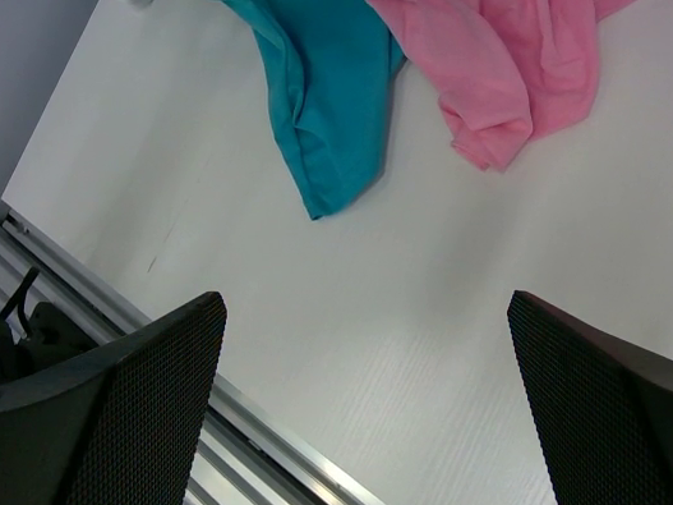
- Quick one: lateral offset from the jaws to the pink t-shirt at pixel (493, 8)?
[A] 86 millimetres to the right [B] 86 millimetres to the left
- A
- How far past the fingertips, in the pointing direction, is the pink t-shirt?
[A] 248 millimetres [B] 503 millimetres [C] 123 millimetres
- A
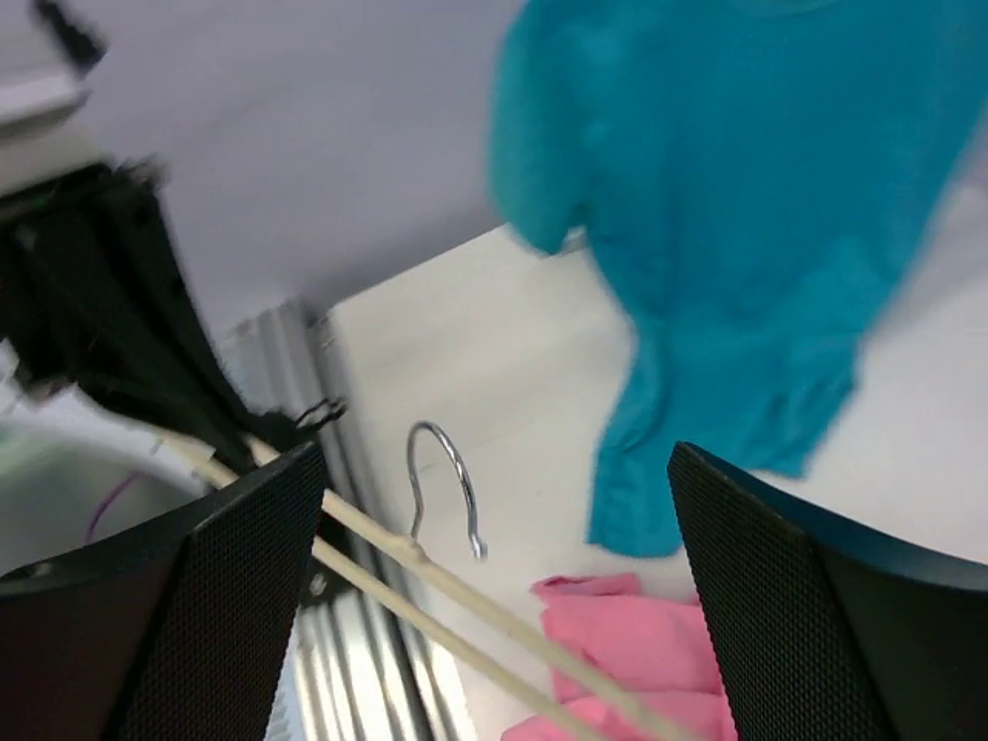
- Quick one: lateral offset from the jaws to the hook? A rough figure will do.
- 17 millimetres to the left
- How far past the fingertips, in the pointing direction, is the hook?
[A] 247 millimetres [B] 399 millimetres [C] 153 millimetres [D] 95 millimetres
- C
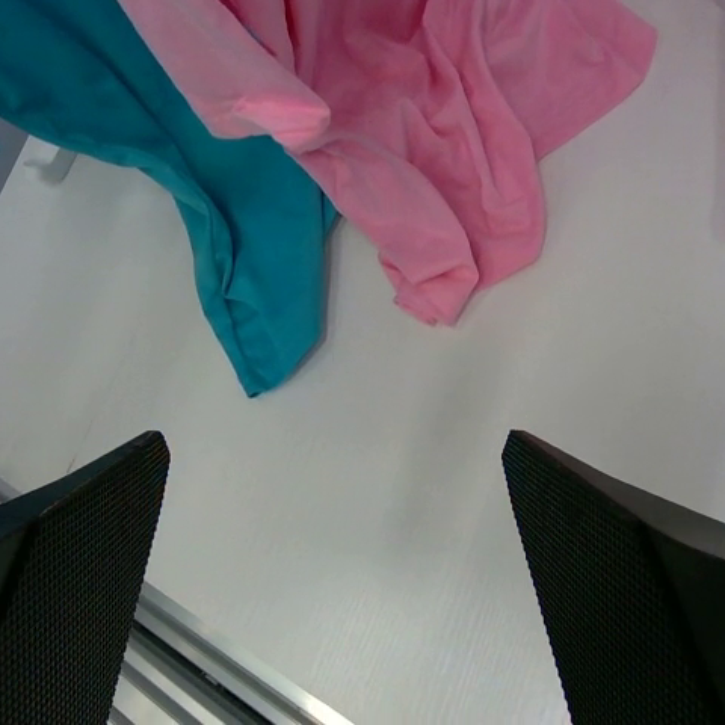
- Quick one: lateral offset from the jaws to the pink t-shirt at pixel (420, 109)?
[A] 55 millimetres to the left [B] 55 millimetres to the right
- B
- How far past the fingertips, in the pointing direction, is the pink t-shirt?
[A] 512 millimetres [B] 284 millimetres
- B
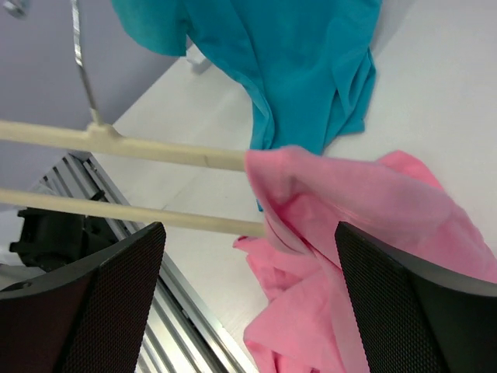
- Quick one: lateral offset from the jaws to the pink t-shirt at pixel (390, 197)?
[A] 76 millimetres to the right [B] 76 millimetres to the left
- A
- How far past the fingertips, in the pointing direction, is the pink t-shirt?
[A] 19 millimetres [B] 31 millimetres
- A
